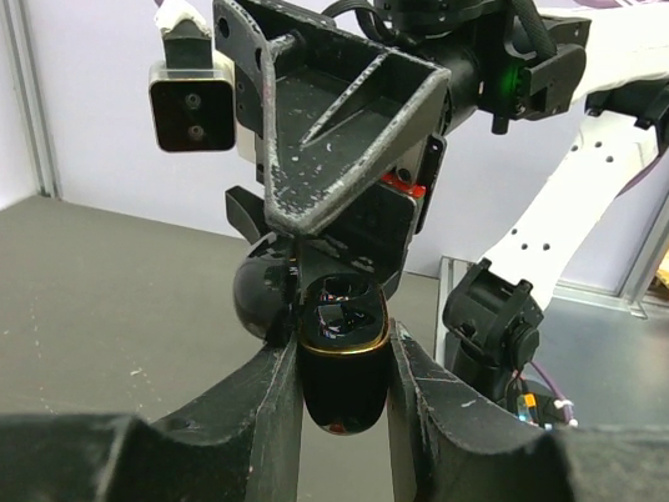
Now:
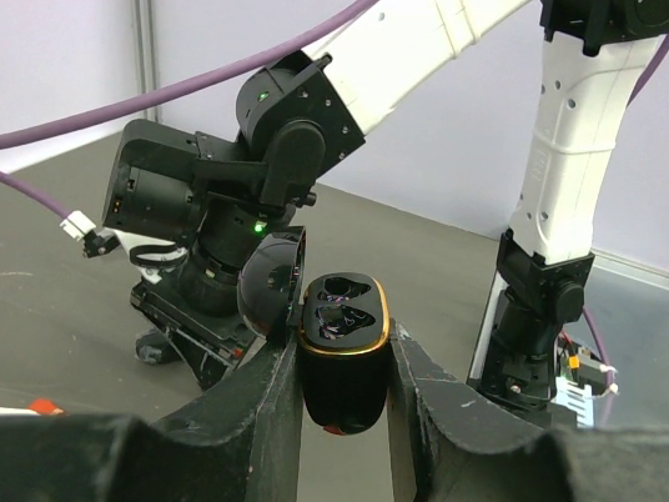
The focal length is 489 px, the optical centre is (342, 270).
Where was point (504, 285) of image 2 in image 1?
[450, 330]
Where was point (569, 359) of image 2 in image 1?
[525, 397]
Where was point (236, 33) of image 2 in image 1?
[135, 88]
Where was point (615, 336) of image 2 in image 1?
[563, 363]
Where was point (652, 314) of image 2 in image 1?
[591, 333]
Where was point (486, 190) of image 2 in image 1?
hidden
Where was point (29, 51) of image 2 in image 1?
out of view
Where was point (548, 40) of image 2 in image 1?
moved
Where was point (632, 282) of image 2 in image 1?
[567, 303]
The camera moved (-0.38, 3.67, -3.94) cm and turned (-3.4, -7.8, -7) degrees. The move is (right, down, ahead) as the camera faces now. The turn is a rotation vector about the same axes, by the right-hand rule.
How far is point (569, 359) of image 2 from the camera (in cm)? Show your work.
Match in image 1: (525, 397)
Lens distortion: small
With the camera's turn undone = (525, 397) rotated by (3.4, 7.8, 7) degrees = (585, 400)
Shift in y = 400 − 359 = 41 px
Pixels from centre = 400 − 270 = 130 px
Depth = (focal length × move down − pixels from centre × move ahead) ÷ shift = (489 × 3.67 − 130 × (-3.94)) ÷ 41 = (1794.63 − (-512.2)) ÷ 41 = 2306.83 ÷ 41 = 56.3 cm
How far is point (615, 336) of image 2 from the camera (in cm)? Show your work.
Match in image 1: (563, 363)
Lens distortion: small
With the camera's turn undone = (563, 363) rotated by (3.4, 7.8, 7) degrees = (633, 371)
Shift in y = 371 − 336 = 35 px
Pixels from centre = 371 − 270 = 101 px
Depth = (focal length × move down − pixels from centre × move ahead) ÷ shift = (489 × 3.67 − 101 × (-3.94)) ÷ 35 = (1794.63 − (-397.94)) ÷ 35 = 2192.57 ÷ 35 = 62.6 cm
